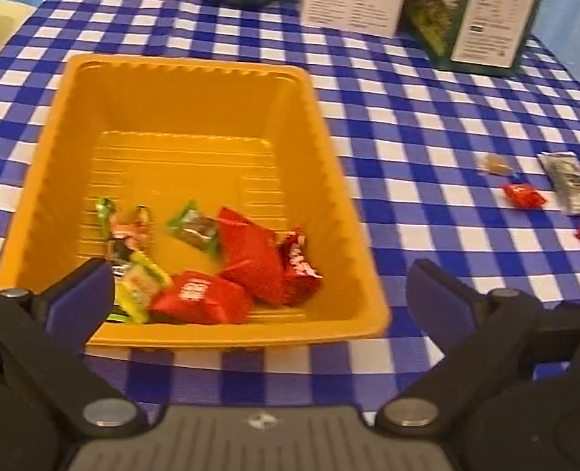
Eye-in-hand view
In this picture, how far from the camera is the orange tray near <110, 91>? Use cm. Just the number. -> 41.3
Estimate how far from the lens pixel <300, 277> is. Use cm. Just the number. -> 33.9
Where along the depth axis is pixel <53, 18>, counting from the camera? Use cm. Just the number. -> 55.7
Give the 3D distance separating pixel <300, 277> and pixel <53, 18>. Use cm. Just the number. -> 47.7
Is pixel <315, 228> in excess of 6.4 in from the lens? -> Yes
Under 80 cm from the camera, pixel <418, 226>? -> Yes
